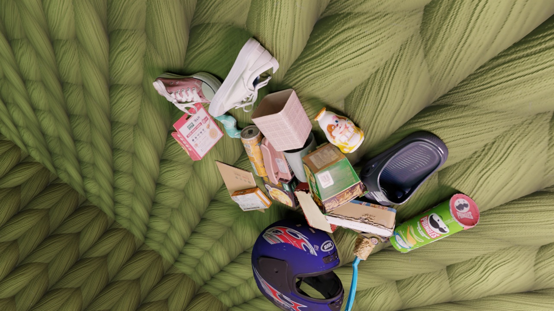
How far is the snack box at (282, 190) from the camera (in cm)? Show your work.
Edge pixels: (262, 182), (298, 182)
Physical size ~ 10.4 cm
Size in pixels = 298 - 262 = 36 px
Focal length ~ 400 px
Distance from the camera = focal length * physical size / size in pixels = 400 * 10.4 / 36 = 115.6 cm
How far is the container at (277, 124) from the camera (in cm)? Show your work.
Edge pixels: (268, 94), (296, 149)
Physical size ~ 14.0 cm
Size in pixels = sqrt((296 - 268)**2 + (149 - 94)**2) = 62 px
Distance from the camera = focal length * physical size / size in pixels = 400 * 14.0 / 62 = 90.3 cm
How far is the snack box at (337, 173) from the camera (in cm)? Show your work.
Edge pixels: (316, 149), (345, 203)
Physical size ~ 13.8 cm
Size in pixels = sqrt((345 - 316)**2 + (203 - 149)**2) = 61 px
Distance from the camera = focal length * physical size / size in pixels = 400 * 13.8 / 61 = 90.5 cm
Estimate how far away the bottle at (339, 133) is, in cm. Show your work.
Edge pixels: (318, 112), (359, 146)
Physical size ~ 11.3 cm
Size in pixels = sqrt((359 - 318)**2 + (146 - 112)**2) = 53 px
Distance from the camera = focal length * physical size / size in pixels = 400 * 11.3 / 53 = 85.3 cm
